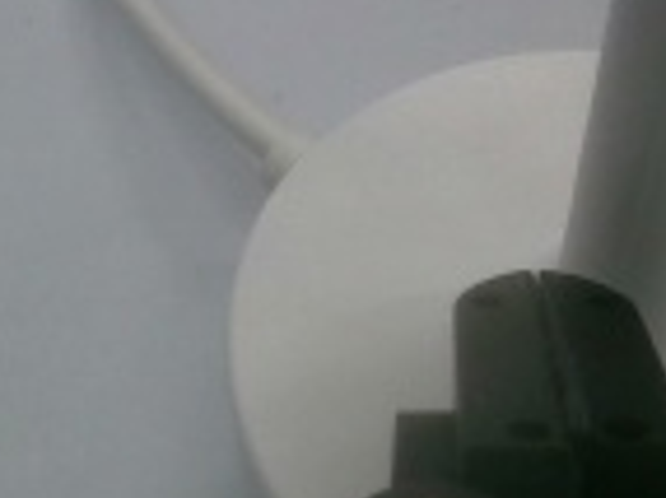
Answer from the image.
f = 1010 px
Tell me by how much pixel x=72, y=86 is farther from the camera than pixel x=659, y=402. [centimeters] Around 11.9 cm deeper.
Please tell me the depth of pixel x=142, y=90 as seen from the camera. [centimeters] That's 19.5 cm.
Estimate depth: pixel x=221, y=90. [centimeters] 16.9 cm, roughly.
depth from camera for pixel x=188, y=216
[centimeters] About 17.3 cm.
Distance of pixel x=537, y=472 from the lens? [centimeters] 7.3 cm.
